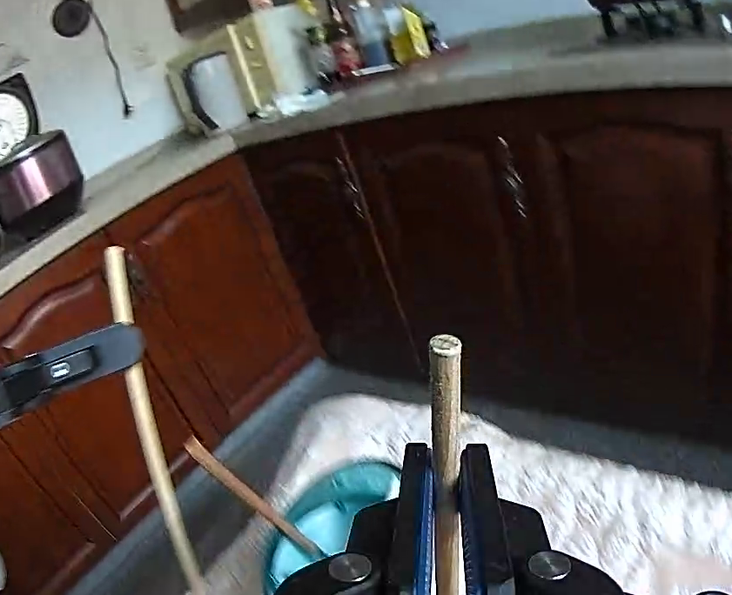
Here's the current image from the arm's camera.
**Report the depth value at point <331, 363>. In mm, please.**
roughly 1691 millimetres

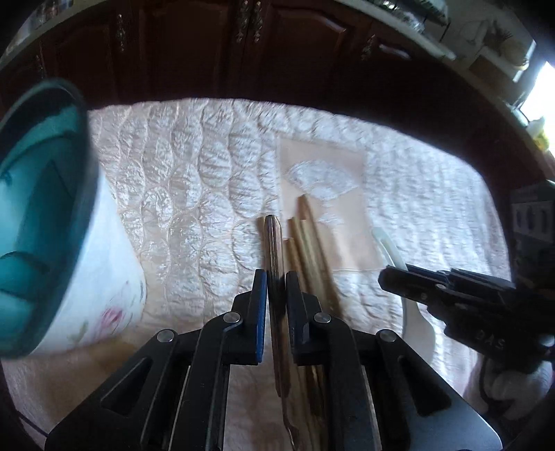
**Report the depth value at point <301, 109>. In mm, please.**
roughly 204 millimetres

